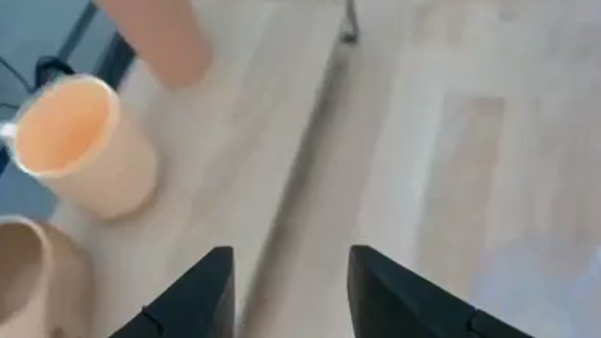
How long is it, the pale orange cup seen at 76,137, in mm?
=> Measured end to end, the pale orange cup seen at 76,137 is approximately 111mm.
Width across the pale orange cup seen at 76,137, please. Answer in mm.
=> The pale orange cup seen at 76,137 is roughly 74mm across.
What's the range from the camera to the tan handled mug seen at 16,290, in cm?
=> The estimated depth of the tan handled mug seen at 16,290 from the camera is 39.6cm.
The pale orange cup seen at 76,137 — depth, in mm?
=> The pale orange cup seen at 76,137 lies at roughly 391mm from the camera.
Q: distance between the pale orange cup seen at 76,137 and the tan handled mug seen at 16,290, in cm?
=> Between the pale orange cup seen at 76,137 and the tan handled mug seen at 16,290, the distance is 12.8cm.
